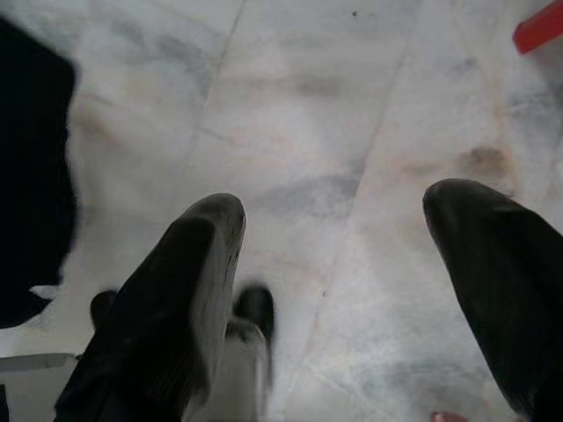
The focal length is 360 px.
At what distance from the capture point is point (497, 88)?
2.168 feet

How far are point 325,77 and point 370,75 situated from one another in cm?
8.5

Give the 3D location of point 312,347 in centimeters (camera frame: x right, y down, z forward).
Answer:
(5.2, 24.6, 62.5)

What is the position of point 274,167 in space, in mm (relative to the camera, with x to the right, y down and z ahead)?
(-16, -72, 651)

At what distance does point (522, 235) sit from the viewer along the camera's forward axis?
0.066m

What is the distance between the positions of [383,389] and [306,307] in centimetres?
19.9

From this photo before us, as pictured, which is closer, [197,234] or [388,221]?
[197,234]

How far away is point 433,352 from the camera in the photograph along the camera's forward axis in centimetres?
62.3

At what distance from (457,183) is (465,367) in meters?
0.652

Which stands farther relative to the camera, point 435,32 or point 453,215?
point 435,32

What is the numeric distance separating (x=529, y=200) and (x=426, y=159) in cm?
20.6

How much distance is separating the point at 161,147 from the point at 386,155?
41.4 cm

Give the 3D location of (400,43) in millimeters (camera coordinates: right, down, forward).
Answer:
(219, -305, 663)

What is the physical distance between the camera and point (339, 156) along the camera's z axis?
0.650 m

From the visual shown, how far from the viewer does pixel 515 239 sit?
65 millimetres

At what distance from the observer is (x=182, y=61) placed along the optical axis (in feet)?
2.196

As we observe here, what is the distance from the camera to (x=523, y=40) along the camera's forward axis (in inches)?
25.71

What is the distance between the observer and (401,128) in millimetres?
653

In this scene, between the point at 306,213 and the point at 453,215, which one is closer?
the point at 453,215

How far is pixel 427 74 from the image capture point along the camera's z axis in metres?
0.660

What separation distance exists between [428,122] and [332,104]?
0.179m
